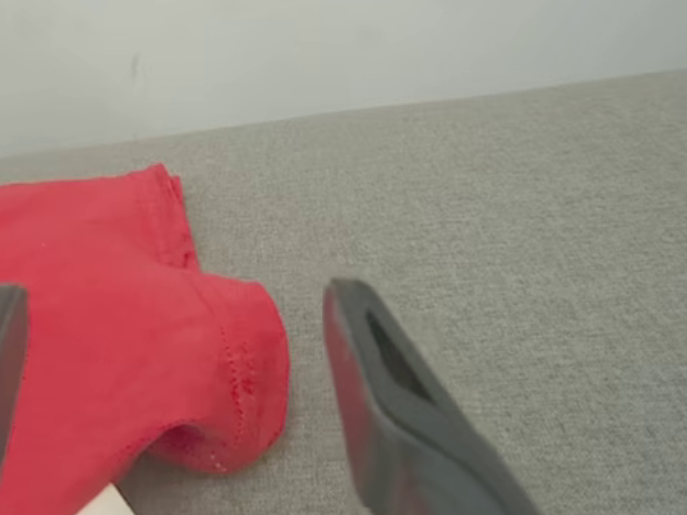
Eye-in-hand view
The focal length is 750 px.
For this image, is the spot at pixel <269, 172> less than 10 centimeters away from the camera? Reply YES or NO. NO.
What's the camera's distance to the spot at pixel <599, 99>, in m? 0.422
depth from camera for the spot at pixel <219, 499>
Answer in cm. 19.5
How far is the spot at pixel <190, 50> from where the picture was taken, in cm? 57.0
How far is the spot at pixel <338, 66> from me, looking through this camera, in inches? 23.1
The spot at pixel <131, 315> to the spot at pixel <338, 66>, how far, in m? 0.418
